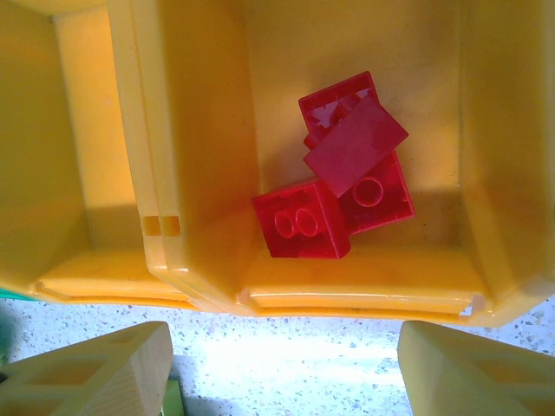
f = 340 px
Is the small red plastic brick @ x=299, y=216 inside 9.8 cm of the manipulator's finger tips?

yep

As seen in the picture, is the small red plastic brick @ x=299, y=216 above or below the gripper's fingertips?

above

